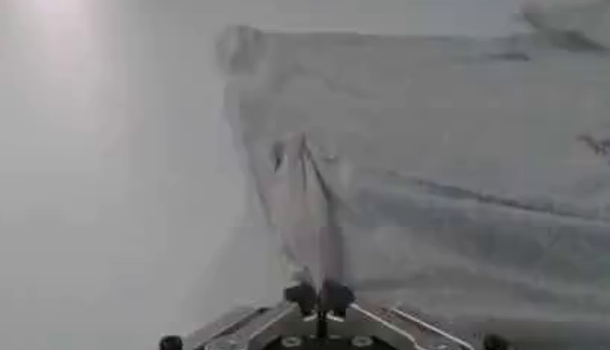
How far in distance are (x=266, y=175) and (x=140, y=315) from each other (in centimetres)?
11.7

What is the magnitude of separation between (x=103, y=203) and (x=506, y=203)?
0.247m

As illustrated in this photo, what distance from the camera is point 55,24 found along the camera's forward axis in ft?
1.488

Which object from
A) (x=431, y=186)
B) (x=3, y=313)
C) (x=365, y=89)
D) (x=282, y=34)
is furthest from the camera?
(x=282, y=34)

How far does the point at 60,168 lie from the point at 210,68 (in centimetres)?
16.0

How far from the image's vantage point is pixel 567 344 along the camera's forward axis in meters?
0.235

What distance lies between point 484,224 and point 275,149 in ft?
0.456

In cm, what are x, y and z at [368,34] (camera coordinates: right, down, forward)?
(6.4, -14.1, 49.5)

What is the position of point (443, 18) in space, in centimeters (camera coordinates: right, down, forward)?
(15.3, -17.5, 55.1)

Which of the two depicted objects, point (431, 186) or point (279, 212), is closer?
point (279, 212)

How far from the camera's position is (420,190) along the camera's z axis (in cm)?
30.0

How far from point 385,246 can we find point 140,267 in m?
0.129

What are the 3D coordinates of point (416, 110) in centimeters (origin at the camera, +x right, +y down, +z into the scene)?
(8.8, -5.1, 39.3)

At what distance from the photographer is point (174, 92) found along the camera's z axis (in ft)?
1.257

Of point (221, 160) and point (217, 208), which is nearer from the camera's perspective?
point (217, 208)

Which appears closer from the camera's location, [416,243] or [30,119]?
[416,243]

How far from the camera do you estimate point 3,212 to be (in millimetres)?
271

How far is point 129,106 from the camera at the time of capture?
0.363 m

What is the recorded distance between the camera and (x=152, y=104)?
0.368m

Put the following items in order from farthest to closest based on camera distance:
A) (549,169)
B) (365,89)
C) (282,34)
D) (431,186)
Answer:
(282,34), (365,89), (549,169), (431,186)

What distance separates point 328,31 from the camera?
1.622 feet

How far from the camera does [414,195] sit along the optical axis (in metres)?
0.290

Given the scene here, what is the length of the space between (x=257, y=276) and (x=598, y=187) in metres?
0.243
